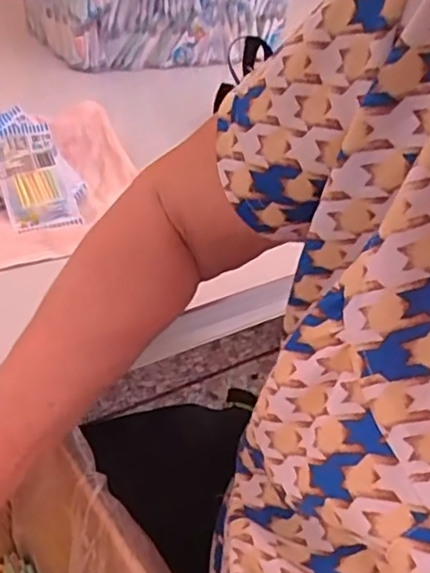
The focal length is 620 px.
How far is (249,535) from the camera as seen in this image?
301 mm

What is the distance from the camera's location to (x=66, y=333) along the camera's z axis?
1.074ft

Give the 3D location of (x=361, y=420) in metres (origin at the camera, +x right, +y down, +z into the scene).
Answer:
(0.058, 0.054, 0.251)

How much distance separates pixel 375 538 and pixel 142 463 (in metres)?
0.34

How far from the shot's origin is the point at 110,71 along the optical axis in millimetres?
990

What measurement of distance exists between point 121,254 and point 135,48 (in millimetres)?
748

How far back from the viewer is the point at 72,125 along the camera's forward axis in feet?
2.27

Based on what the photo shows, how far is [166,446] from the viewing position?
539 millimetres

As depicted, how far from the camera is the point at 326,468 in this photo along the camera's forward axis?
0.26 meters

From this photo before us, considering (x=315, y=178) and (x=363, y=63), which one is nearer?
(x=363, y=63)

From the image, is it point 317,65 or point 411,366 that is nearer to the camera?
point 411,366

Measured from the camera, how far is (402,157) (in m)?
0.25

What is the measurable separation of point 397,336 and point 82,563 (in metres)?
0.21

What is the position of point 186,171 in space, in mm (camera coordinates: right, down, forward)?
(-17, -66, 363)

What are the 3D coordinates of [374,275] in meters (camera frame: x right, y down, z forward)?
(0.060, -0.004, 0.241)

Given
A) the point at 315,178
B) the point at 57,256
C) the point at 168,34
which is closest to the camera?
the point at 315,178

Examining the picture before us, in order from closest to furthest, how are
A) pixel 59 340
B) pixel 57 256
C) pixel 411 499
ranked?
pixel 411 499 → pixel 59 340 → pixel 57 256

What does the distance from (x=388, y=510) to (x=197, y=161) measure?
214 millimetres

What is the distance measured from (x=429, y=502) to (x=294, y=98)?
7.11 inches

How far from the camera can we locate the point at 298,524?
307 millimetres

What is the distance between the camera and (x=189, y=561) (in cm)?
57.2

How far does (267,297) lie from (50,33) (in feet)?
2.27

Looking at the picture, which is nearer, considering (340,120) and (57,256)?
(340,120)
